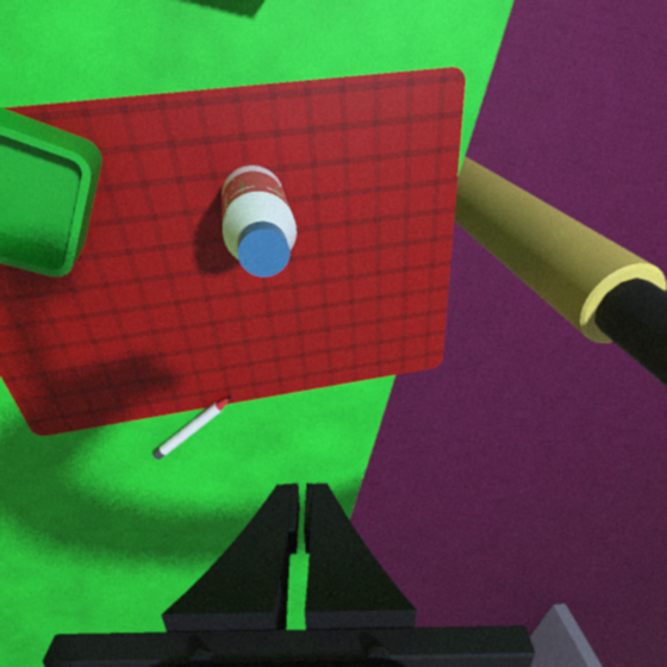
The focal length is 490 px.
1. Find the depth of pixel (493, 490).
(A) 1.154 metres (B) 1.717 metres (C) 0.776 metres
(B) 1.717 metres
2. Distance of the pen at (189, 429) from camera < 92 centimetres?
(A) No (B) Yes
(B) Yes
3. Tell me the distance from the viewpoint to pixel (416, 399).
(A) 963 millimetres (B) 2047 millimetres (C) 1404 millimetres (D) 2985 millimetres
(C) 1404 millimetres
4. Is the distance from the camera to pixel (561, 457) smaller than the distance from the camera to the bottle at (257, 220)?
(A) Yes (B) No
(B) No
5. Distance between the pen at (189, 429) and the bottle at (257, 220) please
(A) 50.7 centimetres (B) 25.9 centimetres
(B) 25.9 centimetres
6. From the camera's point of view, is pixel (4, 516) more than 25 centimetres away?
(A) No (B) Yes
(B) Yes
